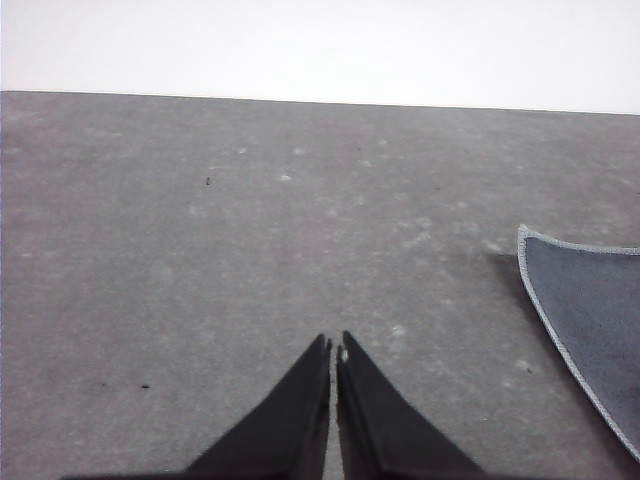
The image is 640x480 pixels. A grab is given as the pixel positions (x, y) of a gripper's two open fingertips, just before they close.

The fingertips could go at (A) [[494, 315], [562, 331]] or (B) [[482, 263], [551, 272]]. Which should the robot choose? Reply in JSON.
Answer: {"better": "B", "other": "slips"}

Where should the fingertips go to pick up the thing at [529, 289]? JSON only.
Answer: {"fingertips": [[497, 270], [541, 278]]}

